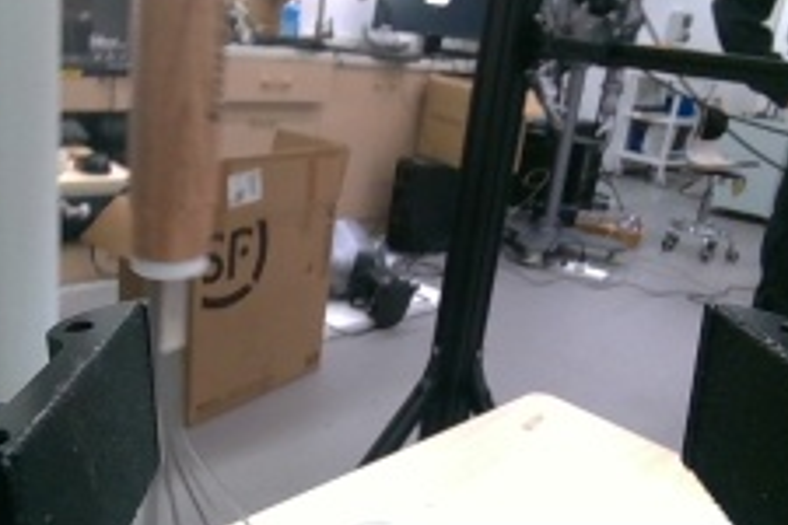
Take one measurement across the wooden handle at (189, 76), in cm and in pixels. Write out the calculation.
Real size ≈ 1.9 cm
Opposite edges: (136, 74), (220, 78)
Size in the image = √((220 − 136)² + (78 − 74)²) = 84 px
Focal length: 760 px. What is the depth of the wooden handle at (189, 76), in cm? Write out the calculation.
Depth = focal length × real size ÷ size in the image = 760 × 1.9 ÷ 84 = 17.2 cm
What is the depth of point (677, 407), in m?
2.277
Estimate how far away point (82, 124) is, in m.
2.536
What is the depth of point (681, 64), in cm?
119.0
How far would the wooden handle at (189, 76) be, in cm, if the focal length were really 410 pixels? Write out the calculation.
Depth = focal length × real size ÷ size in the image = 410 × 1.9 ÷ 84 = 9.3 cm
